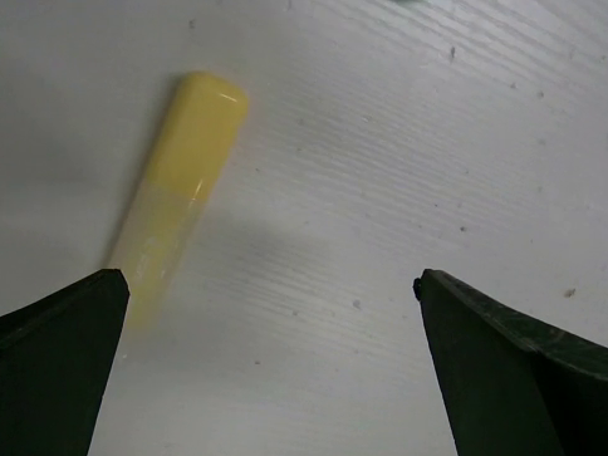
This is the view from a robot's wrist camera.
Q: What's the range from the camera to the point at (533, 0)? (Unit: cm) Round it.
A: 19 centimetres.
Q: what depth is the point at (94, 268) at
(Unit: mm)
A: 188 millimetres.
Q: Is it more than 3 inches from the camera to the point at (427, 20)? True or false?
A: True.
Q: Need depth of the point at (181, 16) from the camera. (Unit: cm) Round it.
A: 17 centimetres.
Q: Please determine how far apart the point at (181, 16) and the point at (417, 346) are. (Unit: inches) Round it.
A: 7 inches.
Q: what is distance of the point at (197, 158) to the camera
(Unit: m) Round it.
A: 0.17 metres.
